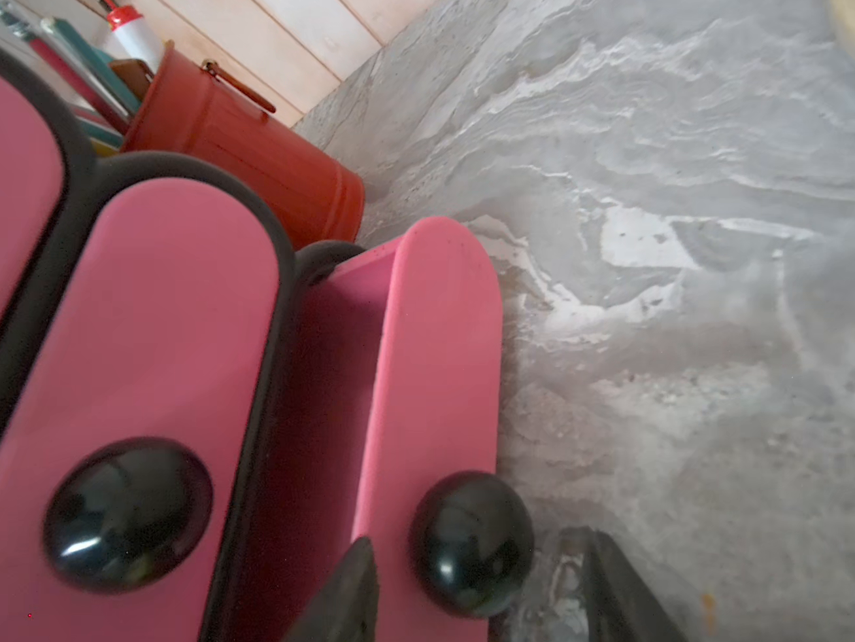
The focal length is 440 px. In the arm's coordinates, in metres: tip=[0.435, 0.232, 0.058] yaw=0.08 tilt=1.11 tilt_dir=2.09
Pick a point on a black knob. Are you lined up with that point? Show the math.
Black knob: pixel (469, 557)
Spot straight below the gripper: (510, 561)
Error right in the picture ~ -0.007 m
Error up in the picture ~ 0.001 m
Picture right, in the arm's axes = (cos(yaw), sin(yaw)) = (cos(0.08), sin(0.08)) = (0.997, 0.080)
Picture up, in the arm's axes = (-sin(yaw), cos(yaw)) = (-0.080, 0.997)
Move = error right * picture right + error up * picture up = -0.007 * (0.997, 0.080) + 0.001 * (-0.080, 0.997) = (-0.007, 0.000) m
Goal = tip + move = (0.435, 0.232) + (-0.007, 0.000) = (0.428, 0.232) m
Length of the move = sqrt((-0.007)**2 + 0.000**2) = 0.007 m
Lined up (within 0.02 m)? 0.007 < 0.02, so yes
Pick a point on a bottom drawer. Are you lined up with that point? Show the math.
Bottom drawer: pixel (431, 366)
Spot straight below the gripper: (510, 561)
Error right in the picture ~ -0.022 m
Error up in the picture ~ 0.048 m
Picture right, in the arm's axes = (cos(yaw), sin(yaw)) = (cos(0.08), sin(0.08)) = (0.997, 0.080)
Picture up, in the arm's axes = (-sin(yaw), cos(yaw)) = (-0.080, 0.997)
Move = error right * picture right + error up * picture up = -0.022 * (0.997, 0.080) + 0.048 * (-0.080, 0.997) = (-0.026, 0.046) m
Goal = tip + move = (0.435, 0.232) + (-0.026, 0.046) = (0.409, 0.278) m
Length of the move = sqrt((-0.026)**2 + 0.046**2) = 0.053 m
Lined up (within 0.02 m)? 0.053 >= 0.02, so no
